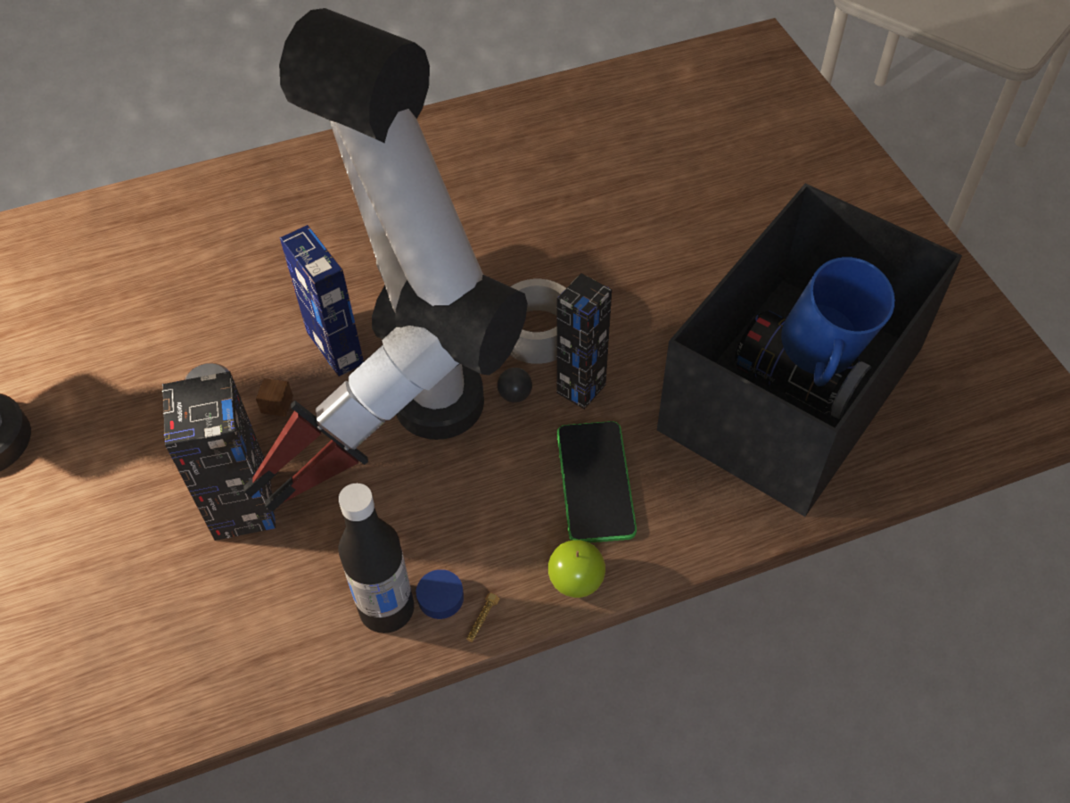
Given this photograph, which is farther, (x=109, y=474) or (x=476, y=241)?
(x=476, y=241)

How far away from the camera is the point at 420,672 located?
114.4cm

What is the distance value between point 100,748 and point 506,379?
1.925ft

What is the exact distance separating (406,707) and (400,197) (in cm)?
118.7

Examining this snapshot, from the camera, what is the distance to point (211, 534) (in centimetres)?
122.5

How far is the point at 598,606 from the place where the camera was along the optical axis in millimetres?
1184

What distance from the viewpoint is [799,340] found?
122.5cm

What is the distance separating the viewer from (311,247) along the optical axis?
49.58 inches

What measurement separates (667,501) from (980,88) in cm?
204.2

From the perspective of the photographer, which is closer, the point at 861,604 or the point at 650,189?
the point at 650,189

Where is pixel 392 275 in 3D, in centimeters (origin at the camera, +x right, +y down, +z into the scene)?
(-14.1, -12.5, 109.2)

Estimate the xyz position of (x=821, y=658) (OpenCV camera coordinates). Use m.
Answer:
(0.500, 0.447, 1.920)

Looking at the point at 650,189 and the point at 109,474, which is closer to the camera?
the point at 109,474

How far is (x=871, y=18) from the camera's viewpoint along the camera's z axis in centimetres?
225.1

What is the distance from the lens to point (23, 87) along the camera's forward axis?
2854mm

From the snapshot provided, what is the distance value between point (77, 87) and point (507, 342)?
230.3 centimetres

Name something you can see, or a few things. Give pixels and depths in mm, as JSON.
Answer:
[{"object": "box", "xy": [216, 453], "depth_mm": 1108}]

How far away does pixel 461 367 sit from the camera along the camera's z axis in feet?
4.211
